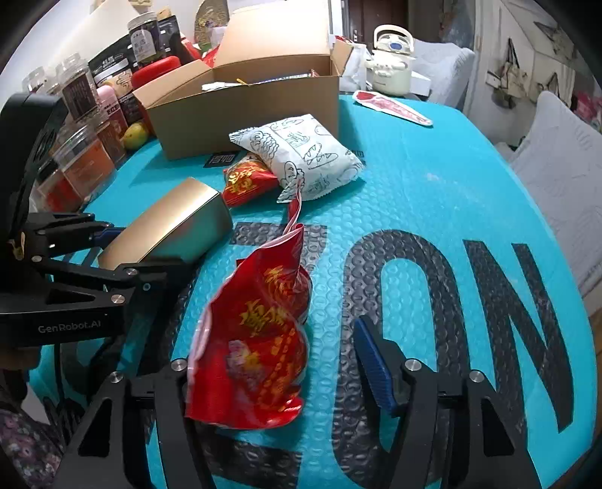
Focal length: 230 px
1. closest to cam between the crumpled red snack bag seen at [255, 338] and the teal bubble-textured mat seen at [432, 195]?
The crumpled red snack bag.
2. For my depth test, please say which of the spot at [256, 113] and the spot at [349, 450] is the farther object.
The spot at [256, 113].
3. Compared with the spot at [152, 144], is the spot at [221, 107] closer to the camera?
Yes.
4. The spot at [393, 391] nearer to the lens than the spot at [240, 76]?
Yes.
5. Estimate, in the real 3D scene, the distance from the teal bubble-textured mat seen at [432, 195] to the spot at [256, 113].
Roughly 7.7in.
